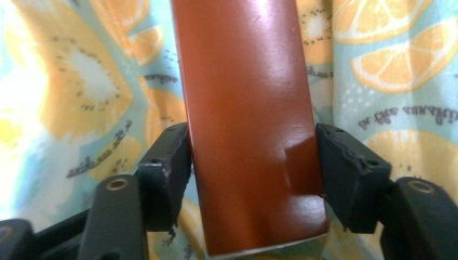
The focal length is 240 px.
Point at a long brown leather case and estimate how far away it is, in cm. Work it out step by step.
Position in the image: (243, 75)
Endpoints: (190, 129), (311, 112)
Apparent size = sqrt((311 - 190)**2 + (129 - 112)**2) = 122 px
Real size ~ 4.7 cm
Distance from the camera = focal length * real size / apparent size = 240 * 4.7 / 122 = 9.2 cm
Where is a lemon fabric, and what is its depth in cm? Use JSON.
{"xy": [391, 46], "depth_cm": 8.9}
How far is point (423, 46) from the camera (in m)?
0.082
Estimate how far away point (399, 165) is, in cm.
8.3
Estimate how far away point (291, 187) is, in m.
0.088
